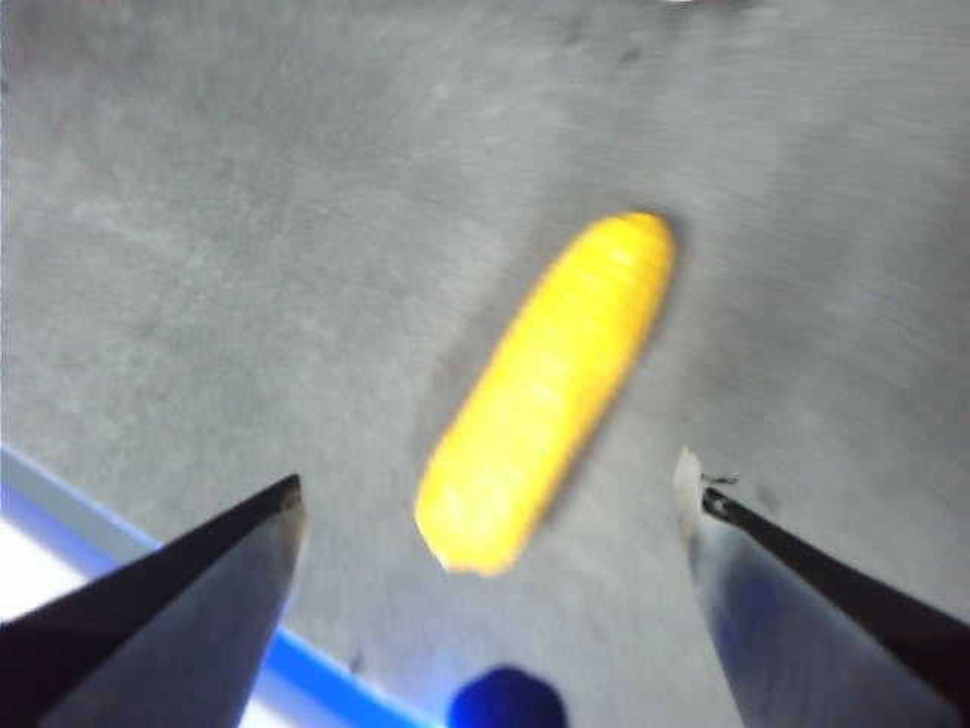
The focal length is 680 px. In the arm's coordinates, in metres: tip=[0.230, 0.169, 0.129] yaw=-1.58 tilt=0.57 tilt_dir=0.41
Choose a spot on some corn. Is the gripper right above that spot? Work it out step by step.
Corn: pixel (549, 393)
Going straight down, the gripper lands at: (576, 478)
Error right in the image ≈ -0.005 m
Error up in the image ≈ 0.028 m
Image right, in the arm's axes = (cos(yaw), sin(yaw)) = (cos(-1.58), sin(-1.58)) = (-0.009, -1.000)
Image up, in the arm's axes = (-sin(yaw), cos(yaw)) = (1.000, -0.009)
Move = error right · image right + error up · image up = -0.005 · (-0.009, -1.000) + 0.028 · (1.000, -0.009) = (0.028, 0.005) m
Target = tip + move = (0.230, 0.169) + (0.028, 0.005) = (0.258, 0.174) m
Distance to move = √(0.028² + 0.005²) = 0.028 m
Lined up (within 0.02 m)? 0.028 ≥ 0.02, so no
